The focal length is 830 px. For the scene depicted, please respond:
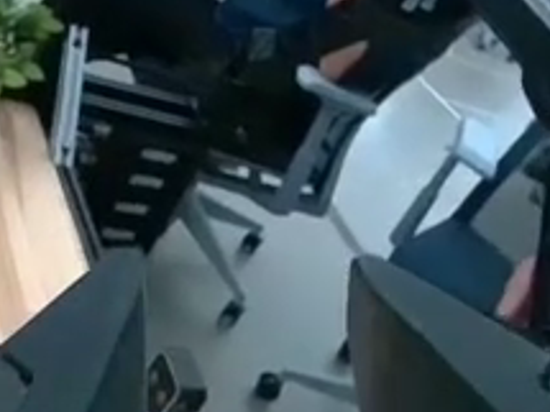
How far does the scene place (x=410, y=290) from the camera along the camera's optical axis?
96mm

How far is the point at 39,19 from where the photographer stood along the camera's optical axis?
2.363 ft

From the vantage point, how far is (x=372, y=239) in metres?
2.557

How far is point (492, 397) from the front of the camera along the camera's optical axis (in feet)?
0.236

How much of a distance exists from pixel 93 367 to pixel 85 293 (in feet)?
0.060

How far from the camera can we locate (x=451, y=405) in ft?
0.258

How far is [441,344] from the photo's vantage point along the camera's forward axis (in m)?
0.082

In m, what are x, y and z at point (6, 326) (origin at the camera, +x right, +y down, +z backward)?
(-0.186, 0.083, -0.560)

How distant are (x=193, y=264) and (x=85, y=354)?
2032mm

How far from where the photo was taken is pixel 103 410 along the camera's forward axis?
0.238ft

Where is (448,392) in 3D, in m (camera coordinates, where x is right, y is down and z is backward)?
(0.015, 0.017, -0.079)

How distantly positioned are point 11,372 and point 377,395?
0.044 meters

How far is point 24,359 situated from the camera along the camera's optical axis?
0.073 meters
